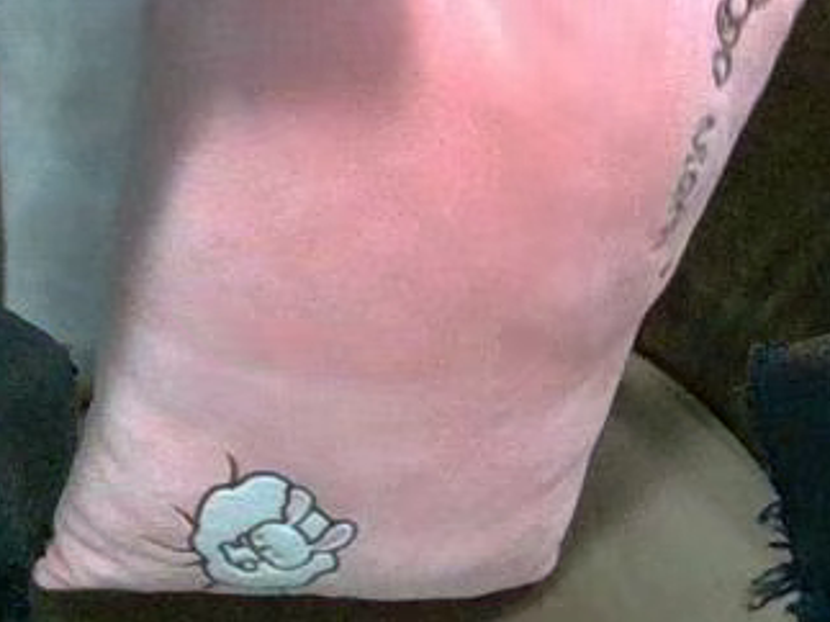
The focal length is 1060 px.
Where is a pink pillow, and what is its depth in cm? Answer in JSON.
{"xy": [412, 173], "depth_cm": 41.2}
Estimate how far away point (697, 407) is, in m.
0.720
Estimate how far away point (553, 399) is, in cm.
47.9
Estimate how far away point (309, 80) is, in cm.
40.1
